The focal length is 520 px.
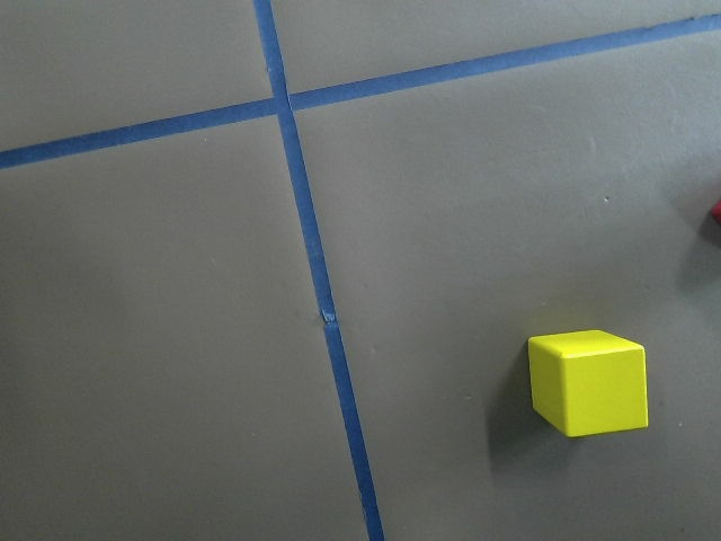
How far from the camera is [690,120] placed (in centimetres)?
33.4

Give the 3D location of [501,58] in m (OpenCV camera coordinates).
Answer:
(0.087, -0.133, 0.323)

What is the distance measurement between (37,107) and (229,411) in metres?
0.215

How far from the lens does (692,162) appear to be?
1.106 ft

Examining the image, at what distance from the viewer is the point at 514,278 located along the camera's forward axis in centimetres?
33.5

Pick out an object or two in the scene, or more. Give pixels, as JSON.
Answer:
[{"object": "red block", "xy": [718, 209]}]

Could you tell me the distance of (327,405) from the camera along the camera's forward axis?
1.093ft

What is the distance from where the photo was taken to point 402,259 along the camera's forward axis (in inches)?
12.95

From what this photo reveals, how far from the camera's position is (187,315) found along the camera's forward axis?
0.323m

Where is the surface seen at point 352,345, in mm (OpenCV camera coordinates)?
(-6, 45, 331)

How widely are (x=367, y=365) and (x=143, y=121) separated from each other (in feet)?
0.661

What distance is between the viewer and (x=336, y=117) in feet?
1.047

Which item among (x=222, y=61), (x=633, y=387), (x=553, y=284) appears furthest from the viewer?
(x=553, y=284)

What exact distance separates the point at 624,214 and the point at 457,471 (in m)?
0.198

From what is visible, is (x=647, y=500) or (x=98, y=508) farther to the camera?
(x=647, y=500)

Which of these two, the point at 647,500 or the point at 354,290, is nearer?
the point at 354,290

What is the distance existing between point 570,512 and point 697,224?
0.208 m

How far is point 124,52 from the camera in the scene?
308 mm
